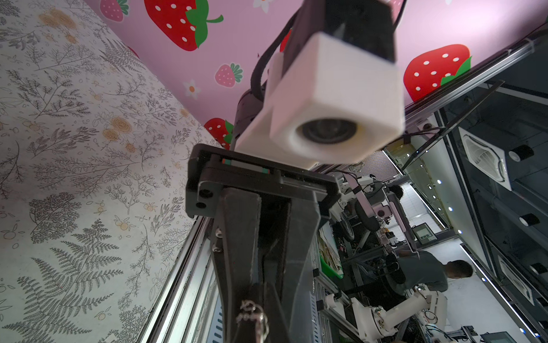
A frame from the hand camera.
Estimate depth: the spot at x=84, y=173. 31.7 cm.
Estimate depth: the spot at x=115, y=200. 33.4 cm.
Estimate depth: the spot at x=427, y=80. 60.6 cm.
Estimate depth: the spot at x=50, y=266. 23.6 cm.
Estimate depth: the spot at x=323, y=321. 64.7 cm.
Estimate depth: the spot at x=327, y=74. 5.7 cm.
